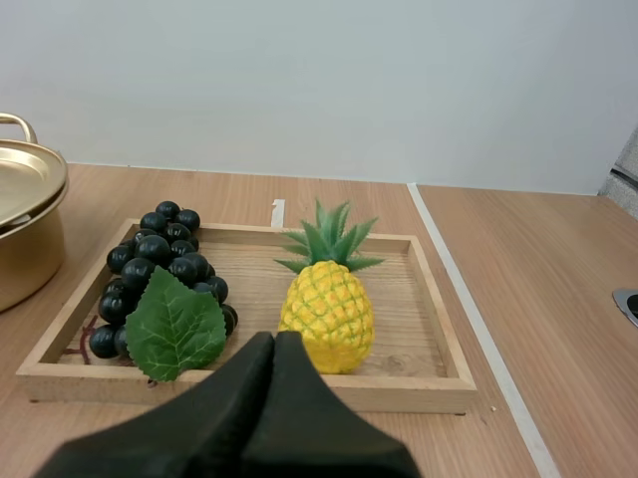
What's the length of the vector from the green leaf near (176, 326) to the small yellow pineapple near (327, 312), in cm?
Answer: 8.5 centimetres.
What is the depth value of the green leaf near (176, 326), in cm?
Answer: 21.7 centimetres.
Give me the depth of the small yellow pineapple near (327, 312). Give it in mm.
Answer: 213 millimetres.
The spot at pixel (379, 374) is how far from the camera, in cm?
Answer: 24.9 centimetres.
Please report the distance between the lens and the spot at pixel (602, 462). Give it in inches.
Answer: 8.8 inches.
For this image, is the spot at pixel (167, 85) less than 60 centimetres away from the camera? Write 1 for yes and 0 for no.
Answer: 1
